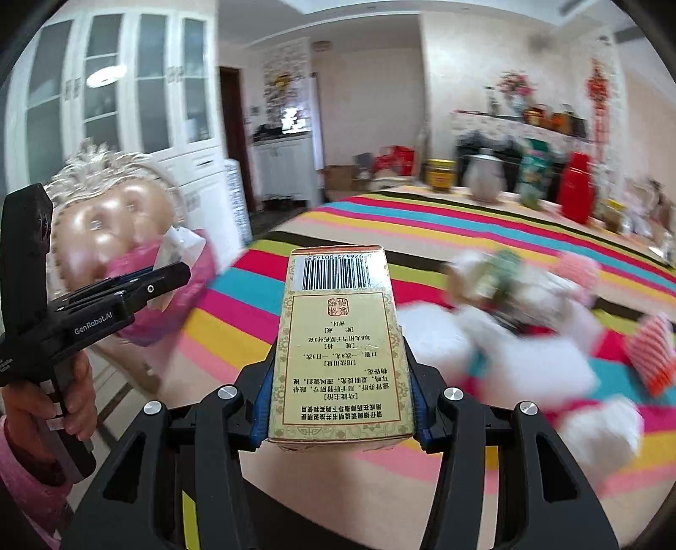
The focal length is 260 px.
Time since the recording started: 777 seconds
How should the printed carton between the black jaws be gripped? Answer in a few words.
Gently, without crushing it
Estimate the camera's range to the yellow carton located at 338,339. In inches, please. Just the number.
4.0
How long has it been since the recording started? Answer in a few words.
777 seconds
Depth to point 544,258, please. In inches, please. Just the number.
15.4
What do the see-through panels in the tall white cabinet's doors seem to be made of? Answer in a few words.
Glass
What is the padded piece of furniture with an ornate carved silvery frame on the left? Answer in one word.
Chair
how far the yellow carton located at 338,339 from point 196,379
In inches, please. Just the number.
8.1
